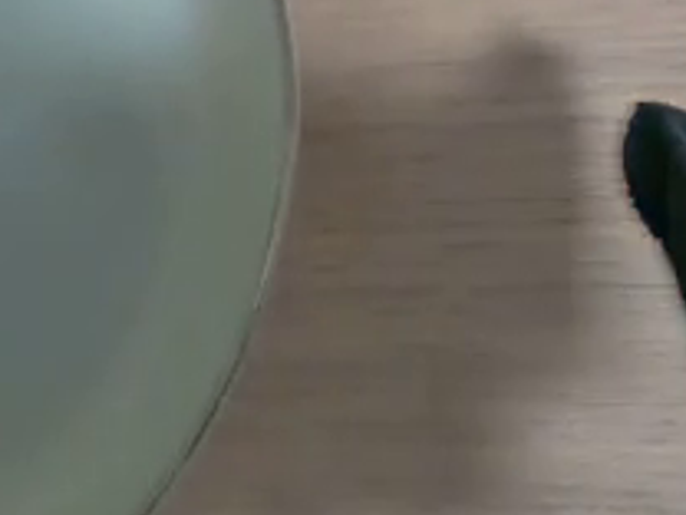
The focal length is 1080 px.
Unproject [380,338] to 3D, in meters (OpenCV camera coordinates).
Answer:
(0.004, 0.010, 0.146)

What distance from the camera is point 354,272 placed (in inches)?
5.82

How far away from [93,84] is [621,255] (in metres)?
0.075

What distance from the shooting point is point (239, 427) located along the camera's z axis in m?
0.142

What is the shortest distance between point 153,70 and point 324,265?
0.037 metres

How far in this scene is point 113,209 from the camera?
0.146m

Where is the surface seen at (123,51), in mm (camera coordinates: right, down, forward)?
(-31, -30, 151)

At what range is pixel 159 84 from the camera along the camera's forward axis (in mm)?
150

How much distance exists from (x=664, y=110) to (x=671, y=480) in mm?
47

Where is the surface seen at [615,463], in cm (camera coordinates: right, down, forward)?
(3.3, 2.5, 14.5)

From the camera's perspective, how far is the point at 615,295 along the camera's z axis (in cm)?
15.0

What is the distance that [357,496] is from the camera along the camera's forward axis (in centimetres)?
14.1

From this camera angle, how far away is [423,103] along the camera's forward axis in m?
0.154

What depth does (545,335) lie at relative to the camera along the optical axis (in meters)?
0.148

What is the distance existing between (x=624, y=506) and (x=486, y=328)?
0.027m

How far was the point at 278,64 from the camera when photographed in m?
0.145

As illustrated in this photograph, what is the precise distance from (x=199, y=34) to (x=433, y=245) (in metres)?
0.044
